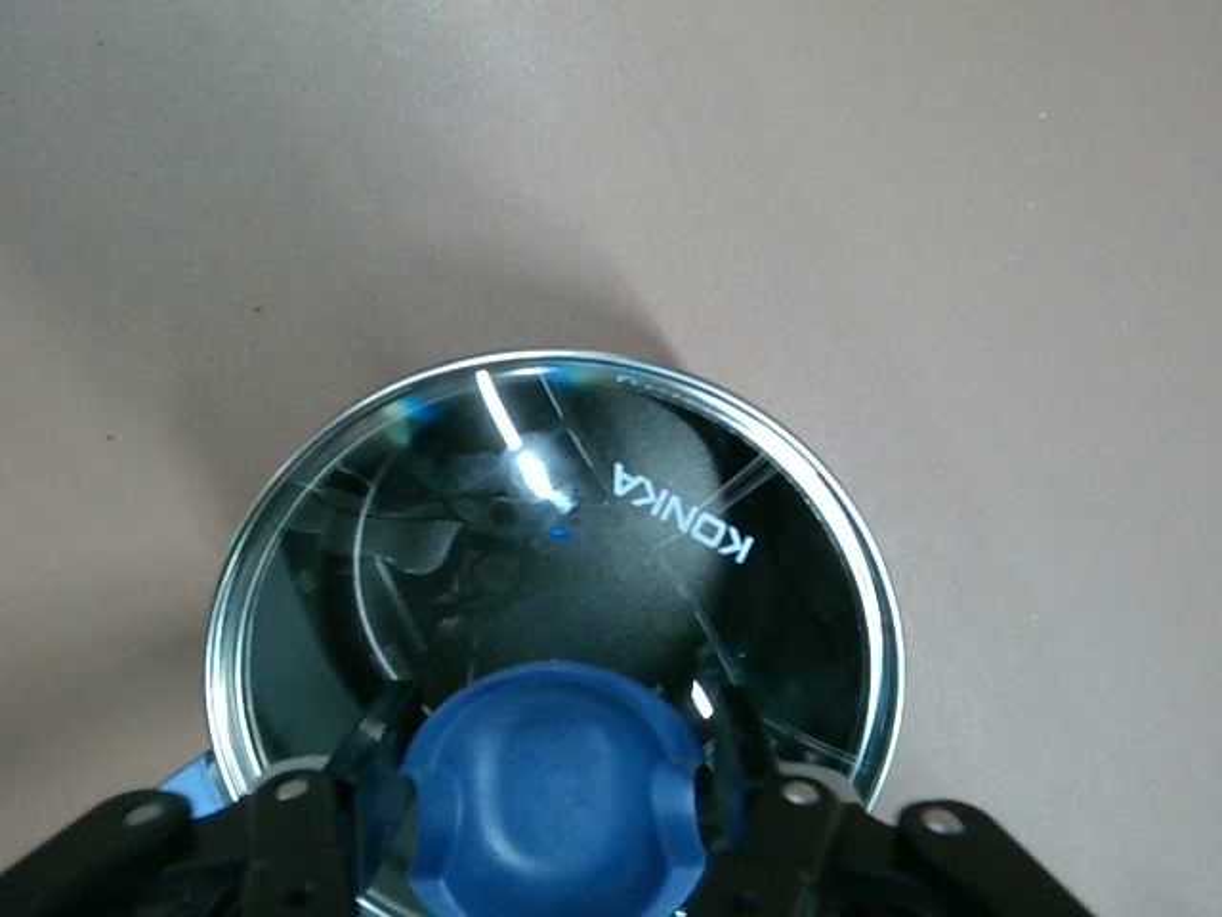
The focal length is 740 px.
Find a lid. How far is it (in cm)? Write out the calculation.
Location: (506, 511)
Endpoints: (225, 572), (885, 578)
Apparent size = √((885 − 225)² + (578 − 572)²) = 660 px
Actual size ≈ 15.4 cm
Depth = focal length × actual size ÷ apparent size = 740 × 15.4 ÷ 660 = 17.3 cm
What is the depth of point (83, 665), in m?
0.261
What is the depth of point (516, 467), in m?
0.185
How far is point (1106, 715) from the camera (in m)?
0.289
